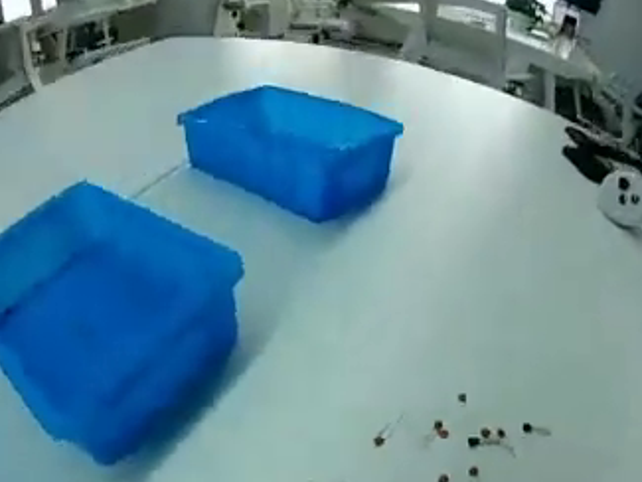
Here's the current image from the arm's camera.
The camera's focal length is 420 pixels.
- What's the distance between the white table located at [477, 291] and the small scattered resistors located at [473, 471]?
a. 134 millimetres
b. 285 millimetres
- a
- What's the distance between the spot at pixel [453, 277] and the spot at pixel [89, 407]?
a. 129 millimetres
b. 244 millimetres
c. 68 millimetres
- b
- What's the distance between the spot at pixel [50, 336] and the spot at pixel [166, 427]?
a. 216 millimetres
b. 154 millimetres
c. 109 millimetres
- c
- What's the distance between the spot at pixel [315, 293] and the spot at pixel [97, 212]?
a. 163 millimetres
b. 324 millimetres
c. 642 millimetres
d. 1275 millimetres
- a
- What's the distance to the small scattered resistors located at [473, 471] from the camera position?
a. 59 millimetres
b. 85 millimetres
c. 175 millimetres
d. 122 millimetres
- c
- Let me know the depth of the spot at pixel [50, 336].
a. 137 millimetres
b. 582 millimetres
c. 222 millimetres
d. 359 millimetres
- c
